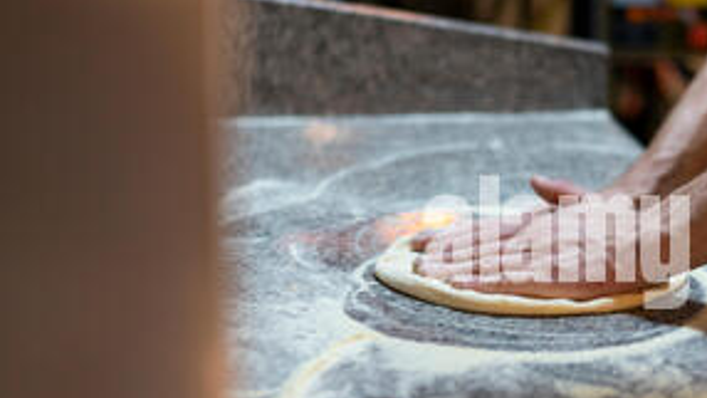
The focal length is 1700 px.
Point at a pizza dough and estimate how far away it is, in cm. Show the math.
Position in the image: (503, 302)
Edges: (376, 275), (676, 292)
Size in the image = √((676 − 376)² + (292 − 275)²) = 300 px
True size ≈ 24.0 cm
Distance = focal length × true size ÷ size in the image = 1700 × 24.0 ÷ 300 = 136.0 cm
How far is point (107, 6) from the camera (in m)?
0.89
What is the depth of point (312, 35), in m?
1.94
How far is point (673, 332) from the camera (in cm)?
127.8
